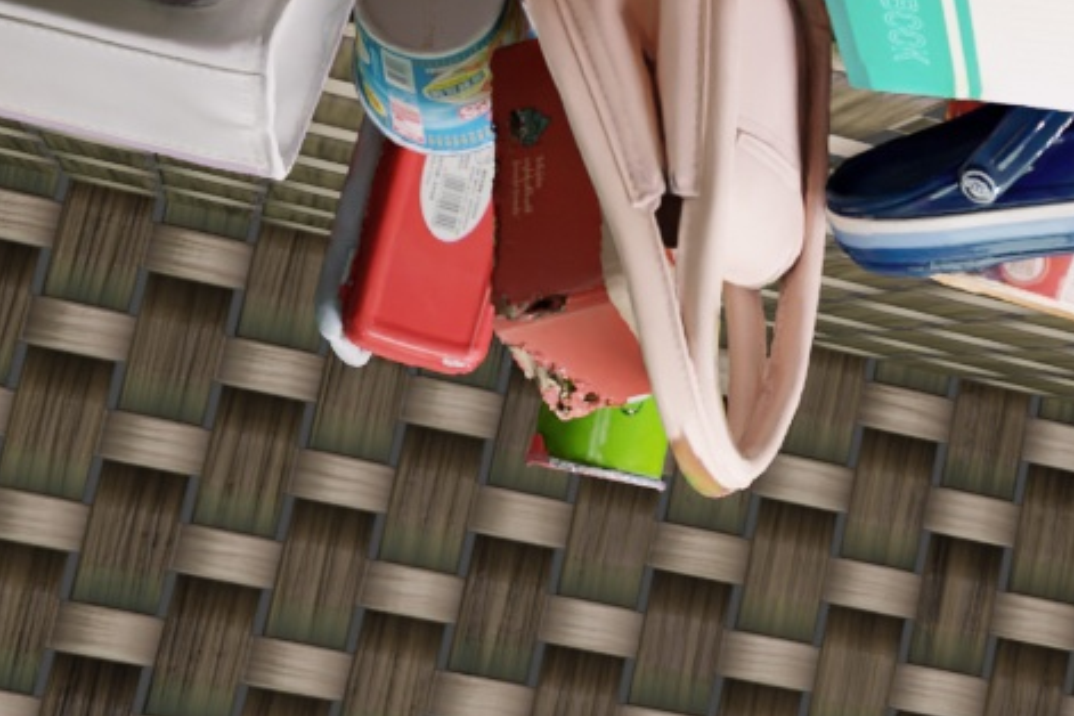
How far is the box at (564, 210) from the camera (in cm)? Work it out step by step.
Edges: (495, 52), (598, 409)
Physical size ≈ 16.4 cm
Size in the image = √((598 - 495)² + (409 - 52)²) = 372 px
Focal length ≈ 2090 px
Depth = focal length × physical size / size in the image = 2090 × 16.4 / 372 = 92.1 cm
